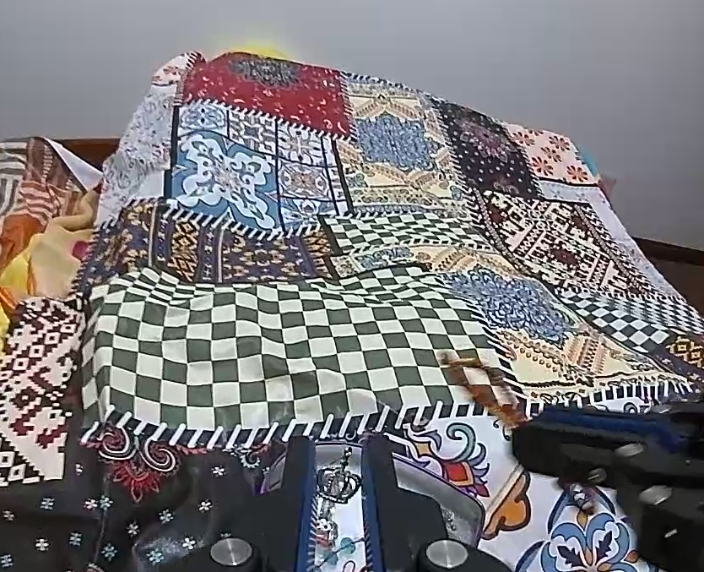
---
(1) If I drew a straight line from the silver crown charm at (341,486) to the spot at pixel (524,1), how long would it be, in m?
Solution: 1.53 meters
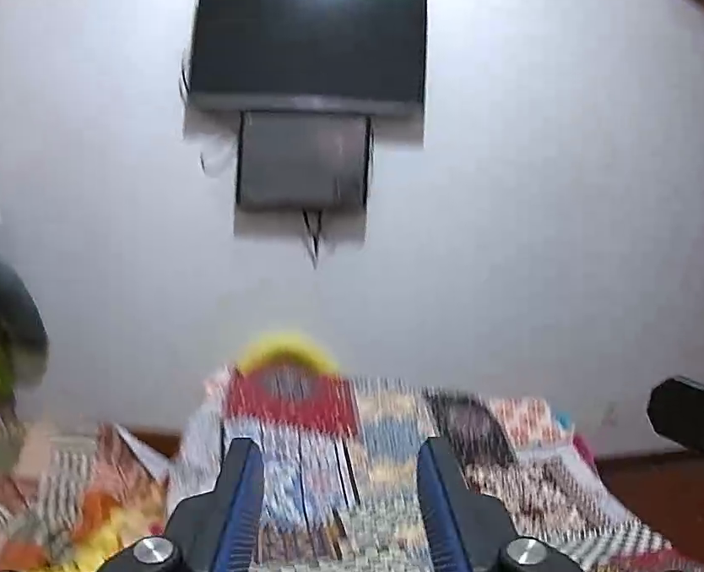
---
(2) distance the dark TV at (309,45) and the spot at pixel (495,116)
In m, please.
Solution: 0.64 meters
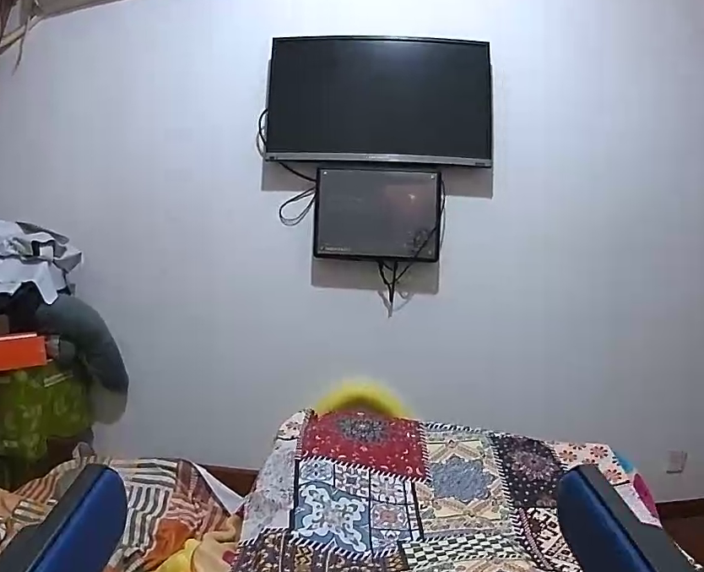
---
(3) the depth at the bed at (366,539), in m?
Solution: 0.74 meters
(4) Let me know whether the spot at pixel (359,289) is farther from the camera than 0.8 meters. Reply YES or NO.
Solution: YES
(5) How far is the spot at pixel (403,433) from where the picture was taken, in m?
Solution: 1.01 meters
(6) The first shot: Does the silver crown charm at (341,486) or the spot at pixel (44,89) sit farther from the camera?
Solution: The spot at pixel (44,89)
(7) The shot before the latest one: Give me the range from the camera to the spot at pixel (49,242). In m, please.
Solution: 1.55 meters
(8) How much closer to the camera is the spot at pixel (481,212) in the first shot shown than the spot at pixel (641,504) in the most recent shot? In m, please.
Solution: 0.15 meters
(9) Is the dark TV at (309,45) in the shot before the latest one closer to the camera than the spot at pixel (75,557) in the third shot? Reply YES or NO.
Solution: NO
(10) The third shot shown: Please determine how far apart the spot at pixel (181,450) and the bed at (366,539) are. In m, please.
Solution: 1.25 meters
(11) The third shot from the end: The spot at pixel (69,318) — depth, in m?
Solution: 0.31 meters
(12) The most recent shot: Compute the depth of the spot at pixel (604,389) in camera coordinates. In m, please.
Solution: 1.66 meters
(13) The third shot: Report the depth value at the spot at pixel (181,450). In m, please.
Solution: 1.78 meters
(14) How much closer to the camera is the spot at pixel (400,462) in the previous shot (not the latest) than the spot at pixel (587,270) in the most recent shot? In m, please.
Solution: 0.81 meters
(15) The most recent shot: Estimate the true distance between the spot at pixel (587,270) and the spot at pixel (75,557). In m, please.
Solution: 1.79 meters
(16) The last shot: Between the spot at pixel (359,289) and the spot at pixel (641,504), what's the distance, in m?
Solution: 1.11 meters
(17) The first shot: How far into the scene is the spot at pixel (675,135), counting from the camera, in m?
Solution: 1.63 meters
